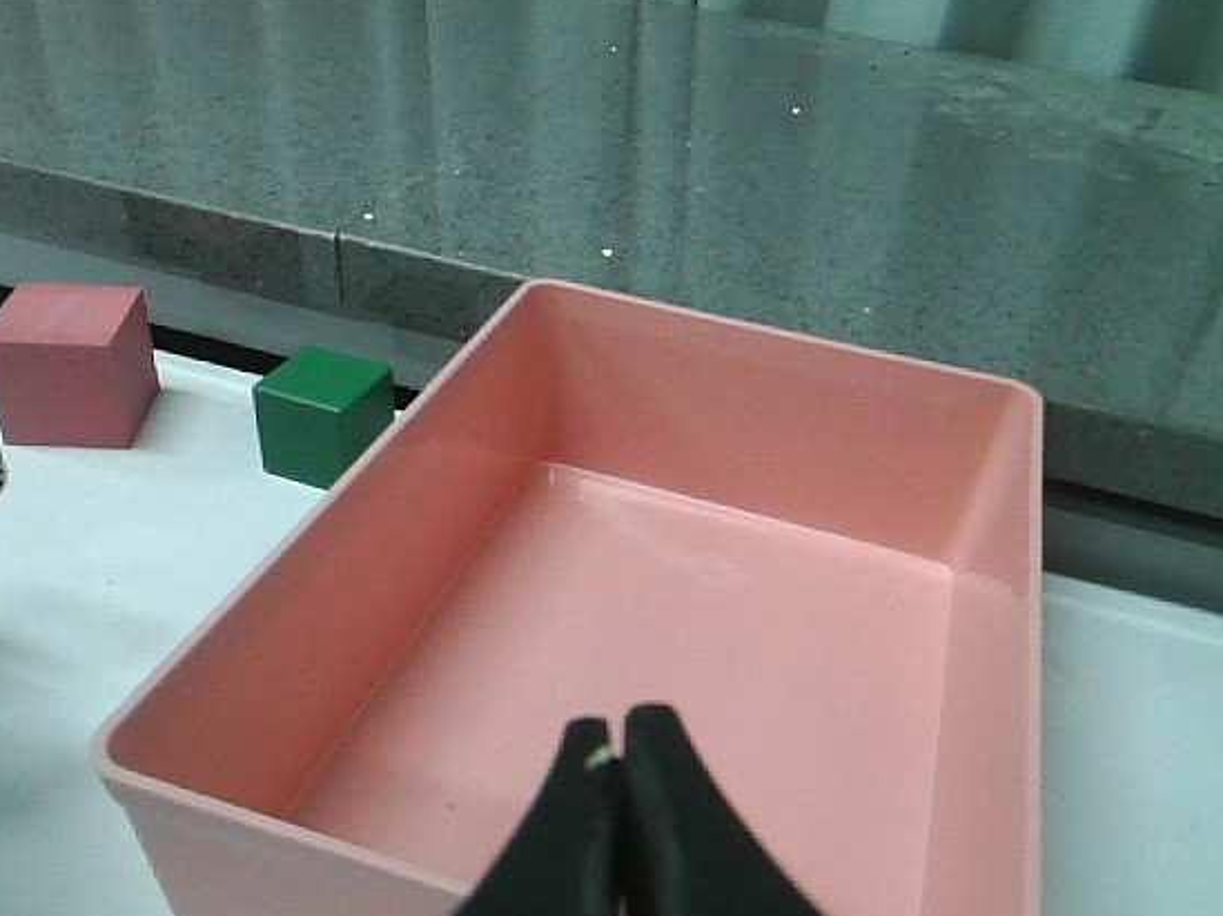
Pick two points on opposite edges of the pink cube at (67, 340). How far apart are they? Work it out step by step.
True span ≈ 8.1 cm
Edges: (67, 284), (67, 444)
Span in pixels = 444 - 284 = 160 px
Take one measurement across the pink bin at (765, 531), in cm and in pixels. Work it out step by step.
True span ≈ 25.1 cm
Edges: (195, 633), (1038, 682)
Span in pixels = √((1038 - 195)² + (682 - 633)²) = 844 px
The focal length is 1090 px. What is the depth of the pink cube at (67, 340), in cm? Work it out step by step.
Depth = focal length · true span / span in pixels = 1090 · 8.1 / 160 = 55.2 cm
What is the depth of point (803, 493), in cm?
53.2
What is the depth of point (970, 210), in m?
0.679
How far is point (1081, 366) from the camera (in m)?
0.519
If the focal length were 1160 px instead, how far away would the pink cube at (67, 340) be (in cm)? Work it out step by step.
Depth = focal length · true span / span in pixels = 1160 · 8.1 / 160 = 58.7 cm
